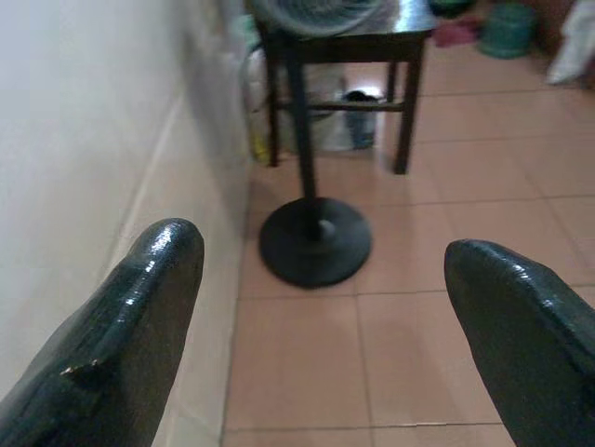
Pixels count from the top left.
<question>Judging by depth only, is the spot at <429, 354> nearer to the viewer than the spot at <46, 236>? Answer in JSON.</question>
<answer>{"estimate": false}</answer>
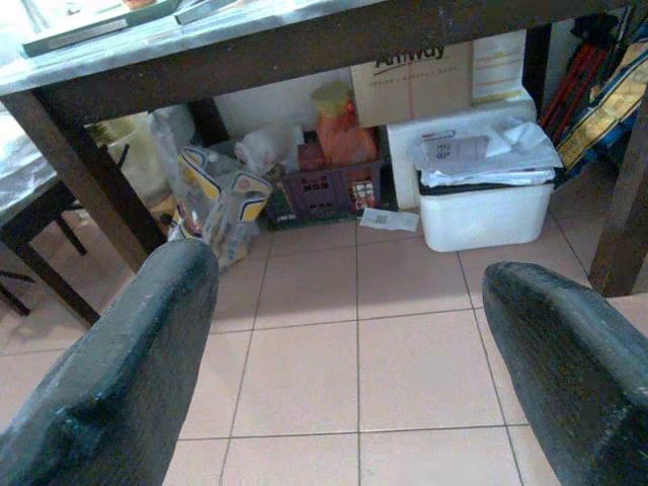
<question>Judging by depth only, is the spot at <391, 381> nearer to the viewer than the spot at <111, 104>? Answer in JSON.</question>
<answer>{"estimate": false}</answer>
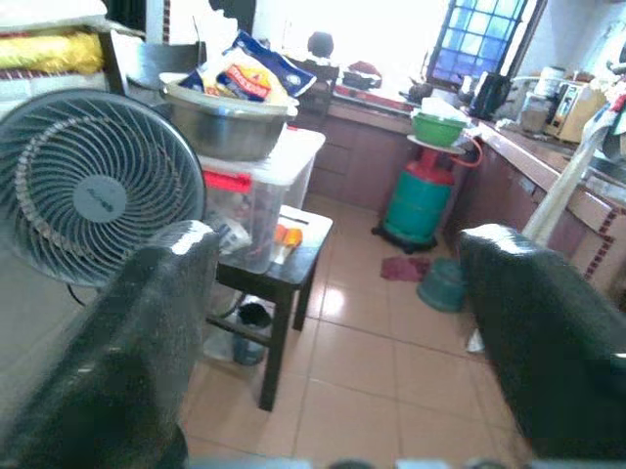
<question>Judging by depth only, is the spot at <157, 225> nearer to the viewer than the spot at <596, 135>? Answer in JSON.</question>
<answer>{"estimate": true}</answer>
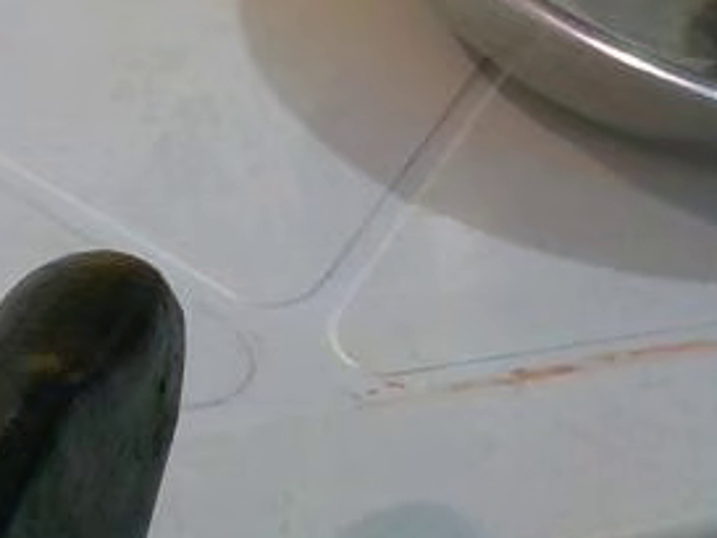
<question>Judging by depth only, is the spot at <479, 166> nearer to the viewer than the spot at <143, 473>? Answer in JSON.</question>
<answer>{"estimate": false}</answer>
